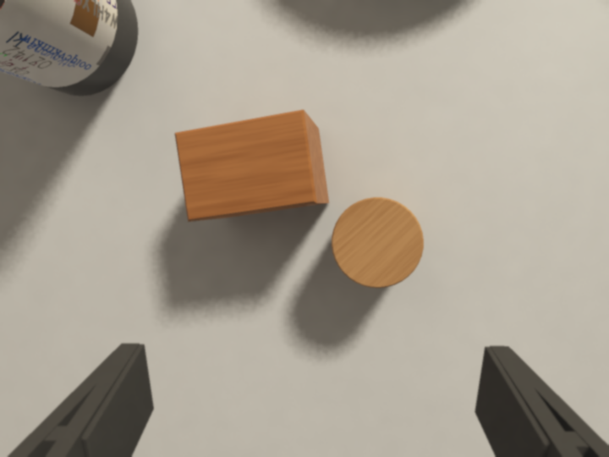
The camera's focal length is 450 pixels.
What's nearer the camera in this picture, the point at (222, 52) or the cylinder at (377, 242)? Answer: the cylinder at (377, 242)
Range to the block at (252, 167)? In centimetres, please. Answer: 13.9 cm
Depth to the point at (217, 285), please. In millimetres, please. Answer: 183 mm
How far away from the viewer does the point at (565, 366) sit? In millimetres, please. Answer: 163 mm
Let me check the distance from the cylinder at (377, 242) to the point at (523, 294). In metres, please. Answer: 0.064 m
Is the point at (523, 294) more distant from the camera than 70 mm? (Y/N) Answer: Y
